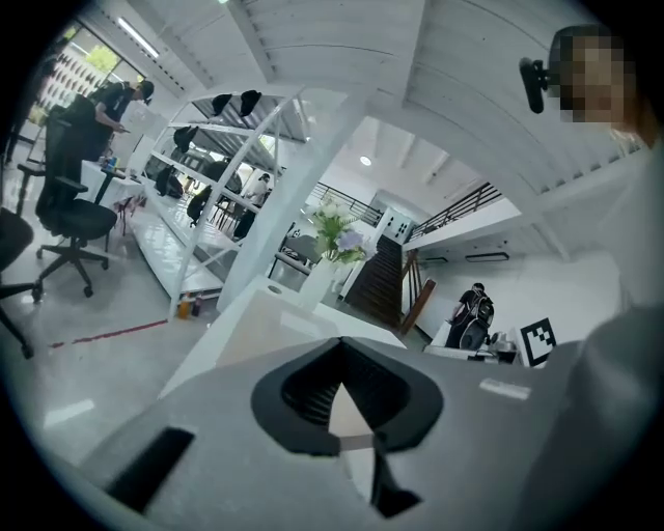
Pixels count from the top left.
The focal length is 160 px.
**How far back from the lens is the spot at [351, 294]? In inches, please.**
122.8

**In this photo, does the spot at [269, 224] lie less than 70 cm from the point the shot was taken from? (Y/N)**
N

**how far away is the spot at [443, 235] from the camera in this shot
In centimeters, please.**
332.1

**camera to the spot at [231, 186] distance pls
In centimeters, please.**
131.8

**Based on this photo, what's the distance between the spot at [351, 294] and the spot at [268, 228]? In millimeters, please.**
2283

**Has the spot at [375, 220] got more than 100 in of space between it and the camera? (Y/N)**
Y

